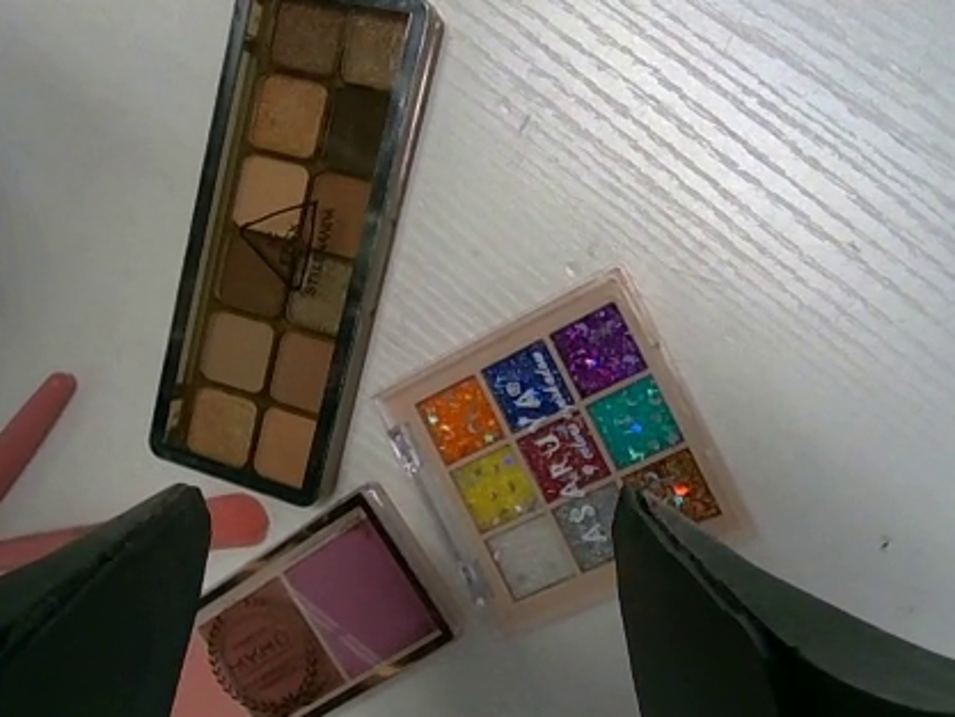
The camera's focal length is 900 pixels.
In the camera's view, should the gripper head right or left to get from the pink palette near 296,637 to the multicolour palette near 555,447?
Answer: right
Copying the photo's arrangement of the multicolour palette near 555,447 and the pink palette near 296,637 onto a shelf, which side would the multicolour palette near 555,447 occupy, right or left?
Answer: right
